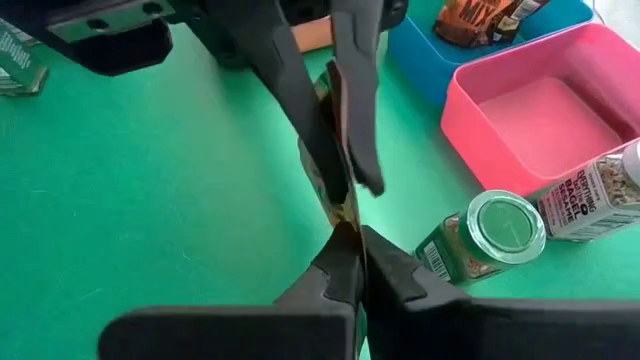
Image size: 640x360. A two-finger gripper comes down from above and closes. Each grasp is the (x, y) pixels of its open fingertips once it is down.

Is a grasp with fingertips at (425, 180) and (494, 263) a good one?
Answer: No

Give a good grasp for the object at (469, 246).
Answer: [[446, 199], [521, 286]]

